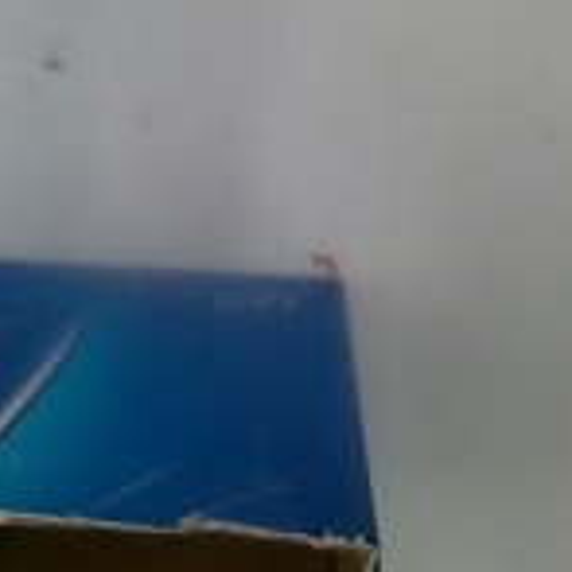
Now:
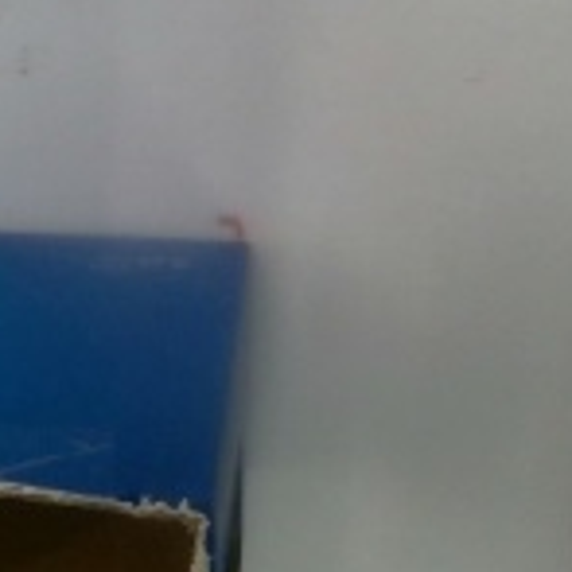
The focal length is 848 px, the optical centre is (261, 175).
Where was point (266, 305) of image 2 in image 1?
[355, 331]
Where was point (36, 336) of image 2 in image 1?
[190, 378]
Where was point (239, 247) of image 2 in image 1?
[333, 283]
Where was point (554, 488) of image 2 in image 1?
out of view
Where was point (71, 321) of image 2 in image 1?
[214, 362]
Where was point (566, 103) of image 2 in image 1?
out of view
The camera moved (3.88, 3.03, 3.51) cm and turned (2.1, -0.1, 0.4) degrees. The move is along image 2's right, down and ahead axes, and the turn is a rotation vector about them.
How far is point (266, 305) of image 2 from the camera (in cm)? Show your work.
Match in image 1: (355, 331)
Lens distortion: small
Without the rotation = (355, 331) rotated by (-2.1, 0.1, -0.4) degrees = (358, 363)
Disparity in x = 358 − 266 = 92 px
Pixels from centre = 358 − 261 = 97 px
Depth = (focal length × move right − pixels from centre × move ahead) / disparity = (848 × 3.88 − 97 × 3.51) / 92 = (3290.24 − 340.47) / 92 = 2949.77 / 92 = 32.1 cm
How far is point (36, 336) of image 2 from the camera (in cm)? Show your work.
Match in image 1: (190, 378)
Lens distortion: small
Without the rotation = (190, 378) rotated by (-2.1, 0.1, -0.4) degrees = (192, 412)
Disparity in x = 192 − 36 = 156 px
Pixels from centre = 192 − 261 = -69 px
Depth = (focal length × move right − pixels from centre × move ahead) / disparity = (848 × 3.88 − (-69) × 3.51) / 156 = (3290.24 − (-242.19)) / 156 = 3532.43 / 156 = 22.6 cm
